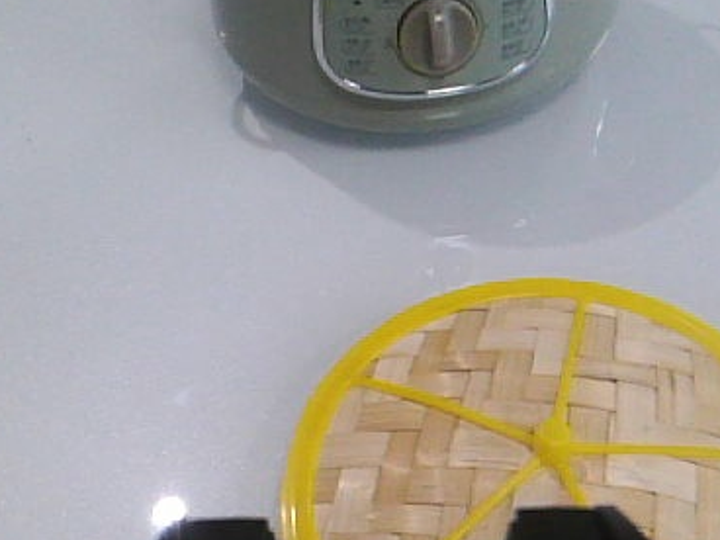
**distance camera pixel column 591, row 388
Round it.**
~40 cm.

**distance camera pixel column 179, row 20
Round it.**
~67 cm.

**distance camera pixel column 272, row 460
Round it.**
~43 cm.

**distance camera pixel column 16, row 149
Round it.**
~59 cm.

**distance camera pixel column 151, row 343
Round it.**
~48 cm.

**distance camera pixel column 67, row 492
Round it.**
~42 cm.

